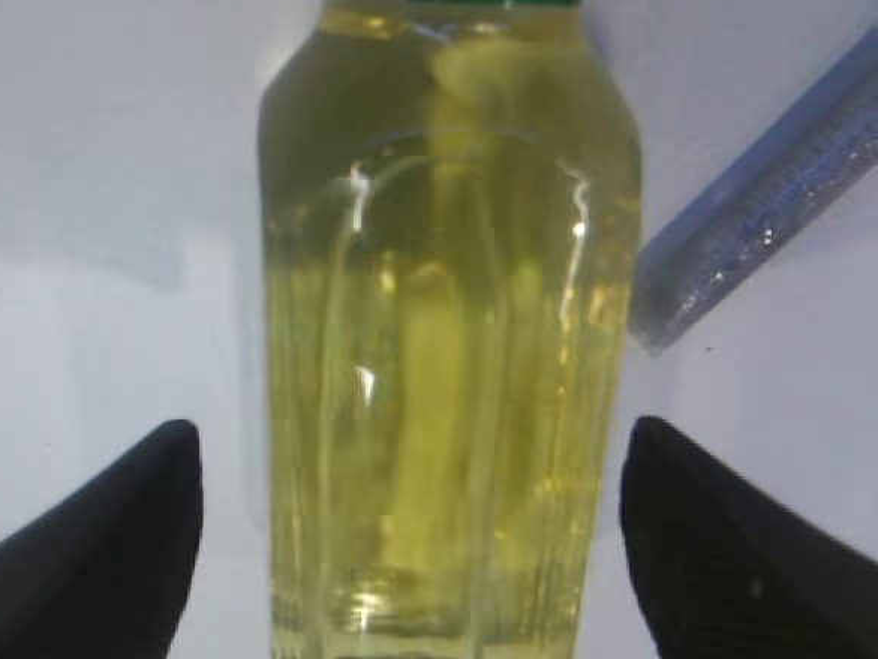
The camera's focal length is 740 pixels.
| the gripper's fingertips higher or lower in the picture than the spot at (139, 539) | Higher. |
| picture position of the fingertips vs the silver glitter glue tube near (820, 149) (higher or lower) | Lower. |
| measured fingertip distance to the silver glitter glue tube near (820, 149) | 10.9 centimetres. |
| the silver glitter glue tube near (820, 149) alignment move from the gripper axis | 8.5 centimetres right; 4.2 centimetres up. |
